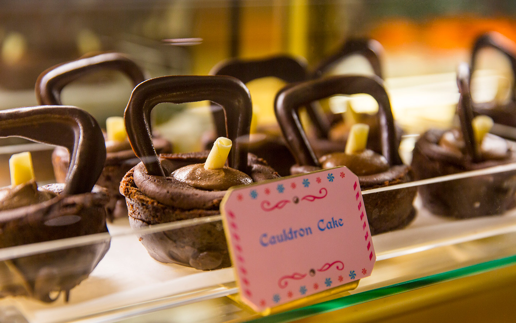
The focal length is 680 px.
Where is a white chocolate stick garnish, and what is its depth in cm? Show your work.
Position in the image: (218, 154)
Opposite edges: (210, 169), (227, 138)
Apparent size = √((227 − 210)² + (169 − 138)²) = 35 px
Actual size ≈ 1.8 cm
Distance = focal length × actual size ÷ apparent size = 680 × 1.8 ÷ 35 = 35.0 cm
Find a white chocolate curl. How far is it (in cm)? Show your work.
Position in the image: (21, 168)
Opposite edges: (19, 184), (22, 152)
Apparent size = √((22 − 19)² + (184 − 152)²) = 32 px
Actual size ≈ 1.6 cm
Distance = focal length × actual size ÷ apparent size = 680 × 1.6 ÷ 32 = 34.0 cm
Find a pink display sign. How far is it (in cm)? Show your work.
Position in the image: (297, 237)
Opposite edges: (233, 258), (364, 212)
Apparent size = √((364 − 233)² + (258 − 212)²) = 139 px
Actual size ≈ 6.2 cm
Distance = focal length × actual size ÷ apparent size = 680 × 6.2 ÷ 139 = 30.3 cm
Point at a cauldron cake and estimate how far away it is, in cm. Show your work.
Position in the image: (173, 187)
Opposite edges: (177, 262), (193, 76)
Apparent size = √((193 − 177)² + (262 − 76)²) = 187 px
Actual size ≈ 9.4 cm
Distance = focal length × actual size ÷ apparent size = 680 × 9.4 ÷ 187 = 34.2 cm
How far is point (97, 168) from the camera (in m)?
0.347
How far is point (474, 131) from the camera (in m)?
0.460
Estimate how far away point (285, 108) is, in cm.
40.8
